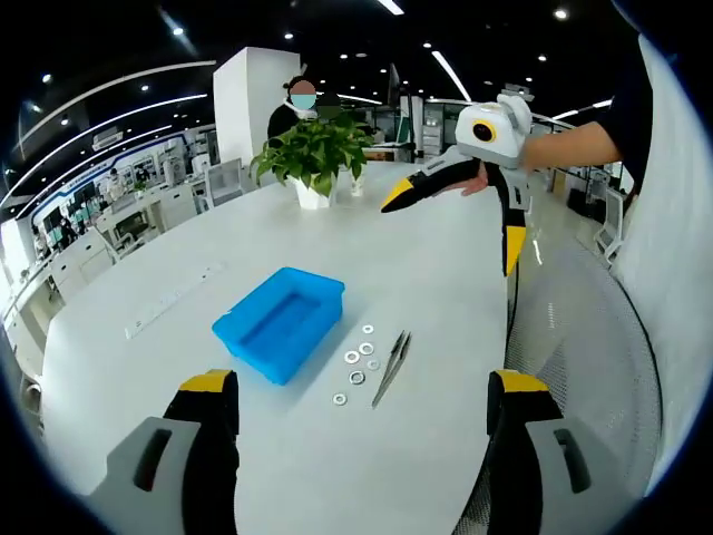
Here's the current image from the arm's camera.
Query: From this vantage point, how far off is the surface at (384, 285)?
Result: 16.4 inches
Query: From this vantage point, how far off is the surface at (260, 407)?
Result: 8.7 inches
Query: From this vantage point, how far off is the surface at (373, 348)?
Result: 11.8 inches
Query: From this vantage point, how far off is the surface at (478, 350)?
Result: 11.1 inches
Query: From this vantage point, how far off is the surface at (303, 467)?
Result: 6.5 inches
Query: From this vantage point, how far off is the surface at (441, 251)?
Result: 20.3 inches
